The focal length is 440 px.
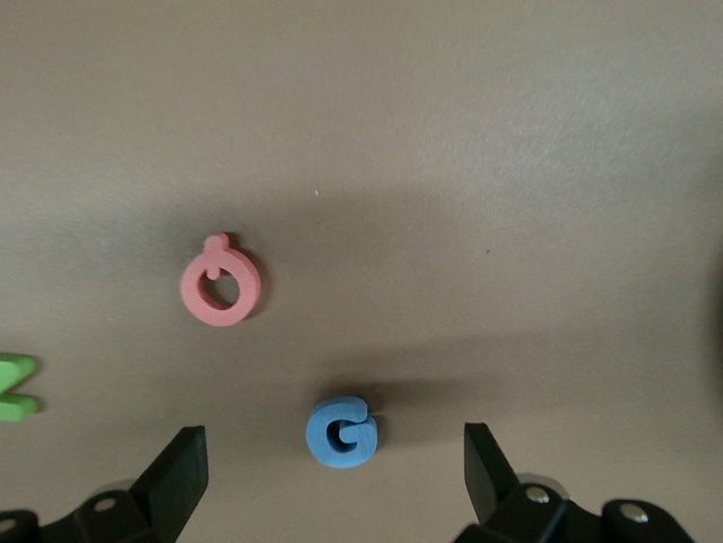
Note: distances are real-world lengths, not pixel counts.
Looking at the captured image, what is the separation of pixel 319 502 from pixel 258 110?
0.178m

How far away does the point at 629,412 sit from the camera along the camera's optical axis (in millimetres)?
187

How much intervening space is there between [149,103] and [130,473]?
17.1 centimetres

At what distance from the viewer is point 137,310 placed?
19.5 centimetres

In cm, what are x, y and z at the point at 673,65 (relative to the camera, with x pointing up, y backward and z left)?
(7.8, -16.3, -11.7)

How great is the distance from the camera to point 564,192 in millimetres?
174

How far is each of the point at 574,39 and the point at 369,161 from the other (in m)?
0.090

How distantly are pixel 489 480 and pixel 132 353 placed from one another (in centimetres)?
16.3

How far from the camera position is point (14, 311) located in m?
0.199

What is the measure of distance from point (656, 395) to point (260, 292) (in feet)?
0.575

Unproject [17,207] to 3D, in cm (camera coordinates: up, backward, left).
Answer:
(2.9, -19.1, 15.3)

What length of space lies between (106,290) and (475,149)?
170 millimetres

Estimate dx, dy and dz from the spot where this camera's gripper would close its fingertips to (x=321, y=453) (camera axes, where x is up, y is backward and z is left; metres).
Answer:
(-0.020, -0.030, 0.008)

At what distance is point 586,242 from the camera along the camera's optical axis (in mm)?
177

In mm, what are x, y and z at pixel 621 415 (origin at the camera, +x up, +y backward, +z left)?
(-62, -188, -112)

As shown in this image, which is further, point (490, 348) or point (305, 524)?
point (305, 524)

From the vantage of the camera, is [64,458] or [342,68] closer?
[342,68]

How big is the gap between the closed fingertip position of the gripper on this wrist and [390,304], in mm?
56

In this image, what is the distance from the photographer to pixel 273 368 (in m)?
0.195

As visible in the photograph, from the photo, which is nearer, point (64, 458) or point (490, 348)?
point (490, 348)

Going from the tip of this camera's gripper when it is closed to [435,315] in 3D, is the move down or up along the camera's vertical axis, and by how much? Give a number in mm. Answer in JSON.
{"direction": "up", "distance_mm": 42}

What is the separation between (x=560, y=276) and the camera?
180 millimetres

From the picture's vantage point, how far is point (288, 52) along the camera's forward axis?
172 millimetres

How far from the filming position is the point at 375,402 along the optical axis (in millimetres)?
195

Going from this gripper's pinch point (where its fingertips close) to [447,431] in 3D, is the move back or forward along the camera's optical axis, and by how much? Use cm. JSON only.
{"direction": "forward", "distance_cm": 3.1}
